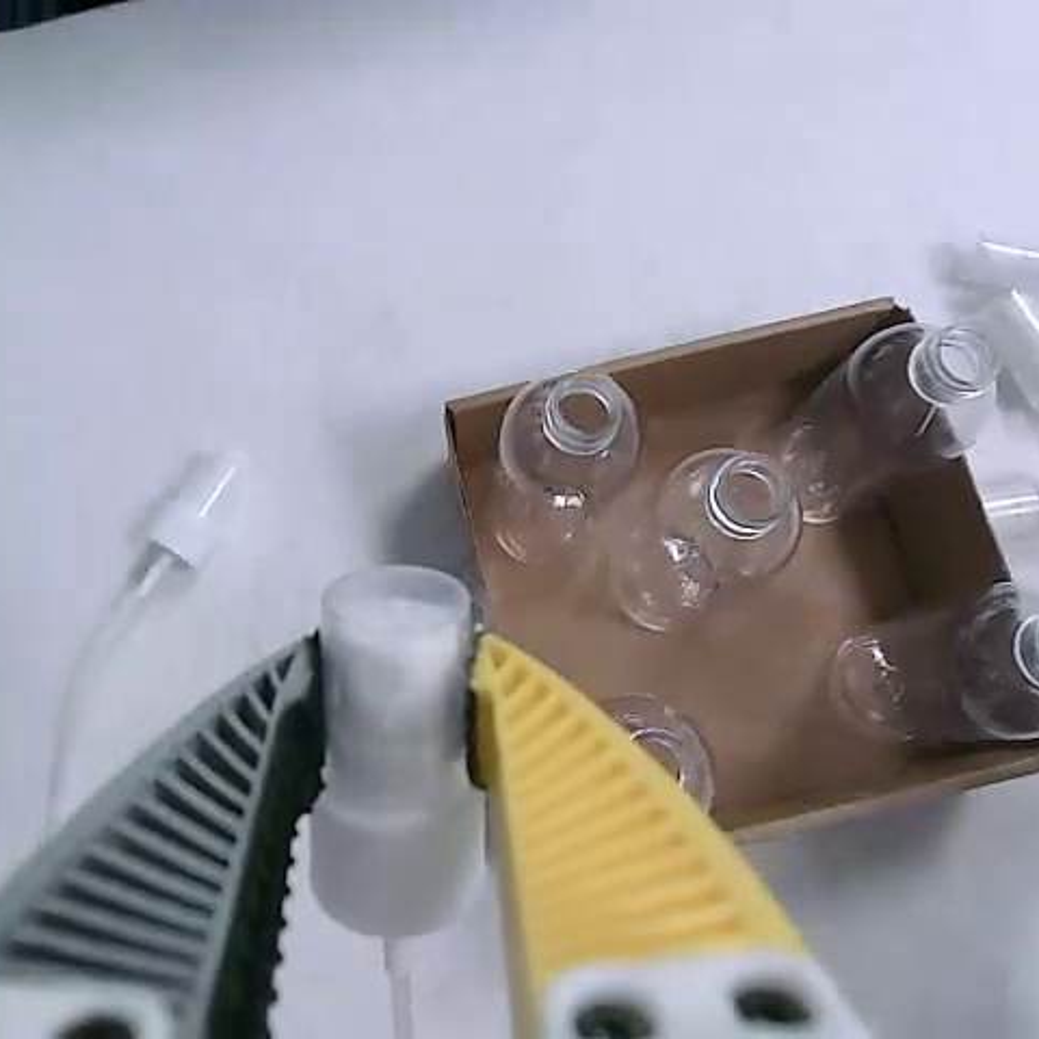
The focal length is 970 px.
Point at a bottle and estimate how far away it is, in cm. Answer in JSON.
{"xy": [1001, 665], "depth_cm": 29.9}
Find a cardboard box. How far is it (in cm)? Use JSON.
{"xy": [747, 672], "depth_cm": 35.1}
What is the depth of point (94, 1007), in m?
0.073
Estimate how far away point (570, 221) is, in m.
0.406
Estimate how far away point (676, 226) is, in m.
0.403
